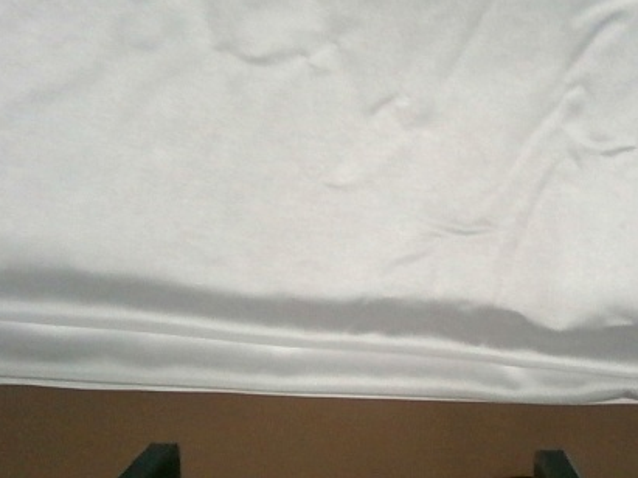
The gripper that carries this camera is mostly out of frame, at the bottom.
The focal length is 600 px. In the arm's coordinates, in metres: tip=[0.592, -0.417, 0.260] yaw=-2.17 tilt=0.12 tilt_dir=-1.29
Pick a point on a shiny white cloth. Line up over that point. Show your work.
Shiny white cloth: pixel (252, 132)
Going straight down, the gripper lands at: (355, 340)
Gap right in the picture ≈ -0.067 m
Gap up in the picture ≈ 0.144 m
Picture right, in the arm's axes = (cos(yaw), sin(yaw)) = (cos(-2.17), sin(-2.17)) = (-0.564, -0.826)
Picture up, in the arm's axes = (-sin(yaw), cos(yaw)) = (0.826, -0.564)
Move = gap right × picture right + gap up × picture up = -0.067 × (-0.564, -0.826) + 0.144 × (0.826, -0.564) = (0.157, -0.026) m
New position = tip + move = (0.592, -0.417) + (0.157, -0.026) = (0.749, -0.443) m
Distance to move = √(0.157² + (-0.026)²) = 0.159 m
Lined up before moving (within 0.02 m)? 0.159 ≥ 0.02, so no
